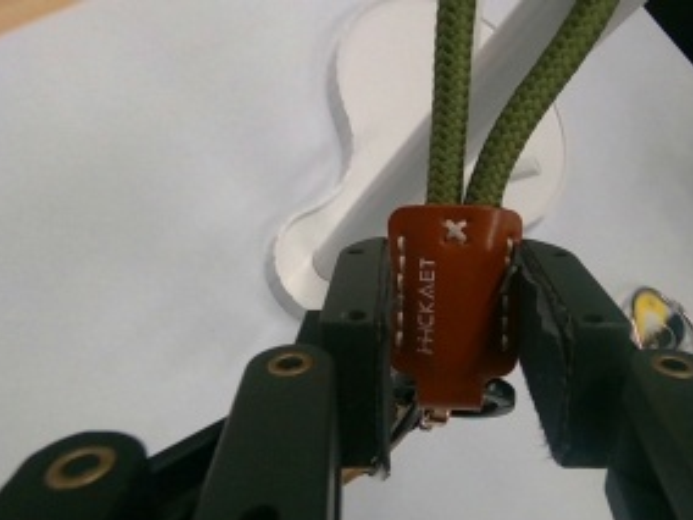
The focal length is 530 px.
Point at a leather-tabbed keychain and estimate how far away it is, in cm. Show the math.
Pixel: (452, 240)
Opposite edges: (455, 206), (455, 408)
Size in pixels = 408 - 206 = 202 px
Actual size ≈ 3.6 cm
Distance from the camera = focal length · actual size / size in pixels = 530 · 3.6 / 202 = 9.4 cm
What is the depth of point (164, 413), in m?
0.215
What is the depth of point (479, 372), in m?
0.096
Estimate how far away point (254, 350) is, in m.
0.241
